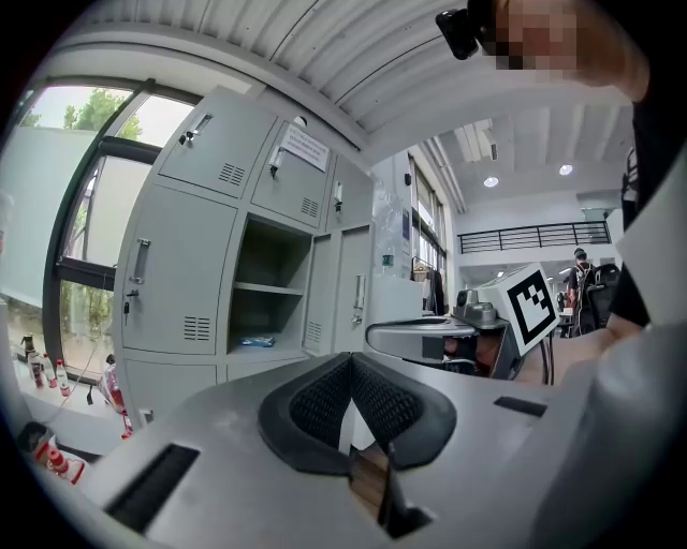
(1) what's the real distance the point at x=436, y=189 to the point at x=386, y=149
Tell me briefly.
Solution: About 4560 millimeters, straight-line.
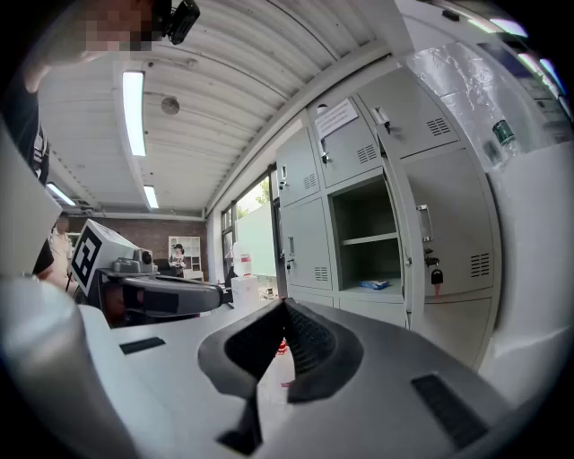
(2) what's the real distance the point at x=249, y=145 to the point at x=378, y=310
Tell me briefly.
Solution: About 2472 millimeters, straight-line.
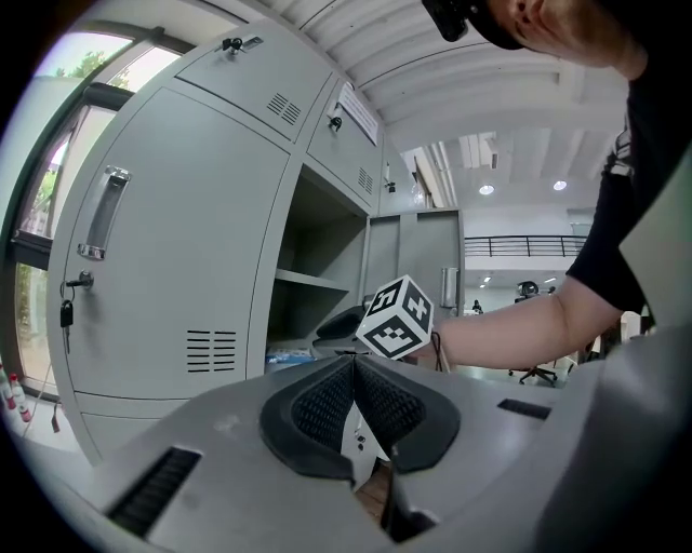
(3) what's the real distance the point at x=238, y=294 to the point at x=314, y=139
Tell me briefly.
Solution: About 348 millimeters, straight-line.
